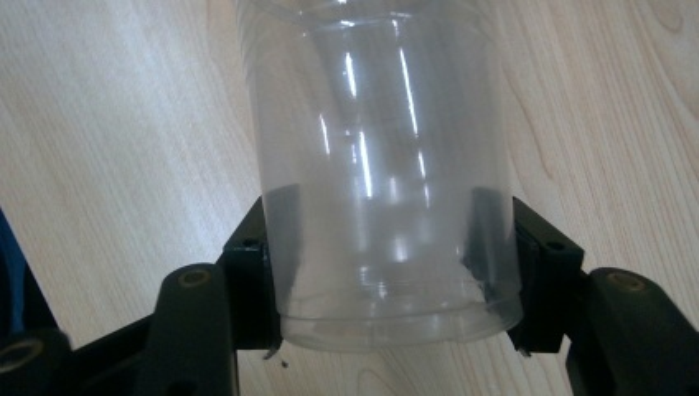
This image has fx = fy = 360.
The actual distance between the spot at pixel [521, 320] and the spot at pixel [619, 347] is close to two centimetres.
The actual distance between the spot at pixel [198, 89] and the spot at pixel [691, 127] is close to twenty-six centimetres.
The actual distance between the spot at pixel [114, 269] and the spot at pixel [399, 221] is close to sixteen centimetres.
